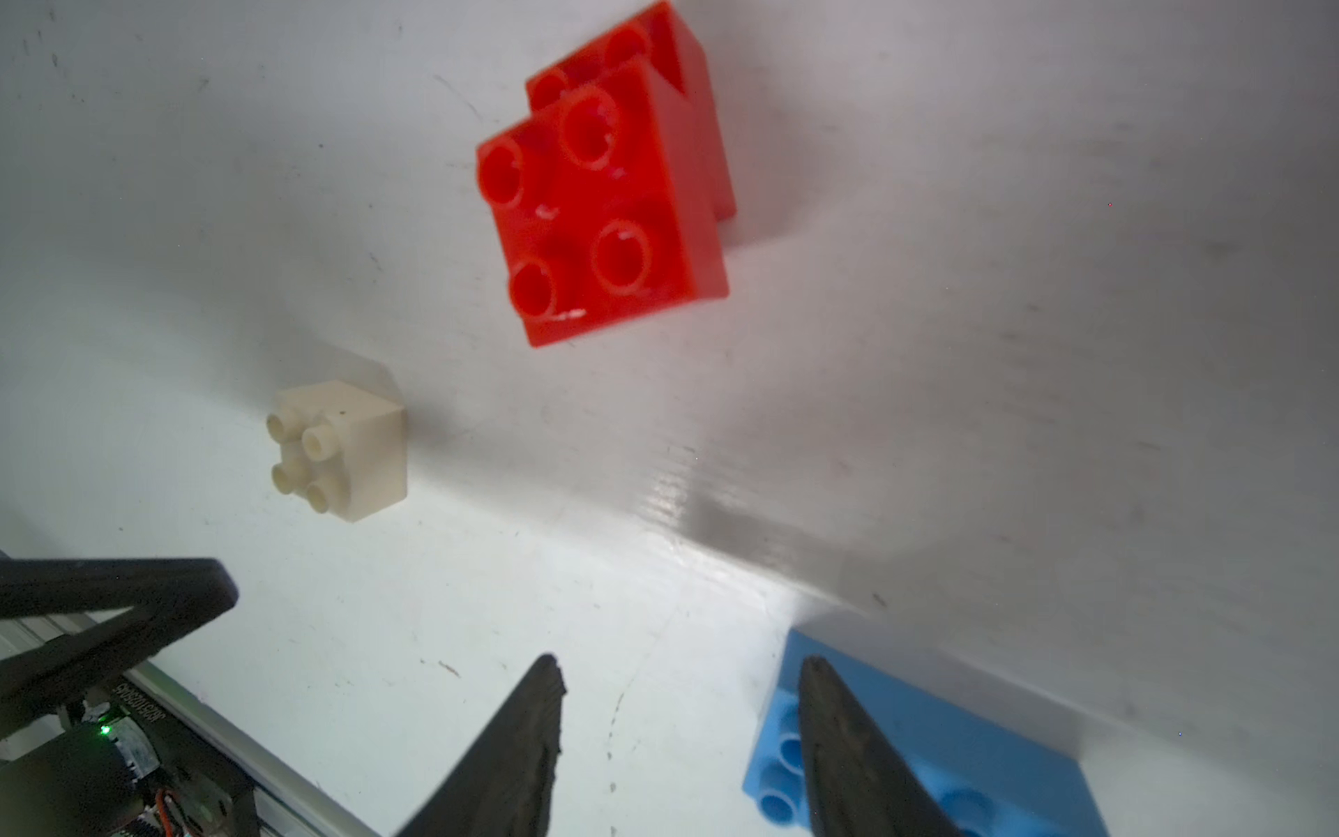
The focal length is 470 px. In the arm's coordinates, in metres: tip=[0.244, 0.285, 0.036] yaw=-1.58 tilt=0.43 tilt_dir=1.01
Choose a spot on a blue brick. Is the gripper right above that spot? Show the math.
Blue brick: at (1006, 786)
Spot straight below the gripper: (715, 593)
Gap right in the image ≈ 0.063 m
Gap up in the image ≈ -0.014 m
Image right, in the arm's axes = (cos(yaw), sin(yaw)) = (cos(-1.58), sin(-1.58)) = (-0.009, -1.000)
Image up, in the arm's axes = (-sin(yaw), cos(yaw)) = (1.000, -0.009)
Move = gap right × image right + gap up × image up = 0.063 × (-0.009, -1.000) + (-0.014) × (1.000, -0.009) = (-0.015, -0.063) m
Goal = tip + move = (0.244, 0.285) + (-0.015, -0.063) = (0.229, 0.222) m
Distance to move = √((-0.015)² + (-0.063)²) = 0.065 m
Lined up (within 0.02 m)? 0.065 ≥ 0.02, so no
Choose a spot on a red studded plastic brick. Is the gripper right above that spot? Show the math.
Red studded plastic brick: at (593, 184)
Spot straight below the gripper: (715, 593)
Gap right in the image ≈ -0.012 m
Gap up in the image ≈ 0.087 m
Image right, in the arm's axes = (cos(yaw), sin(yaw)) = (cos(-1.58), sin(-1.58)) = (-0.009, -1.000)
Image up, in the arm's axes = (-sin(yaw), cos(yaw)) = (1.000, -0.009)
Move = gap right × image right + gap up × image up = -0.012 × (-0.009, -1.000) + 0.087 × (1.000, -0.009) = (0.087, 0.011) m
Goal = tip + move = (0.244, 0.285) + (0.087, 0.011) = (0.331, 0.296) m
Distance to move = √(0.087² + 0.011²) = 0.088 m
Lined up (within 0.02 m)? 0.088 ≥ 0.02, so no
